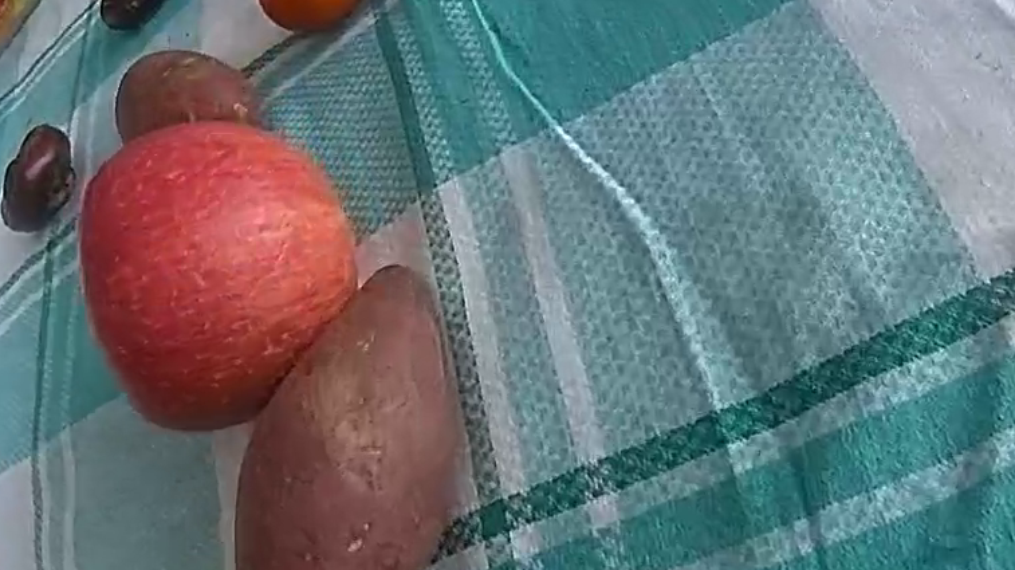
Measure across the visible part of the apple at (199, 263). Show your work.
Actual size: about 6.0 cm
Edges: (113, 370), (295, 147)
Size in pixels = sqrt((295 - 113)^2 + (370 - 147)^2) = 288 px
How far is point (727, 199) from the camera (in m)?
0.14
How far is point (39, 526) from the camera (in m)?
0.27
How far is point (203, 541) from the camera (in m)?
0.21
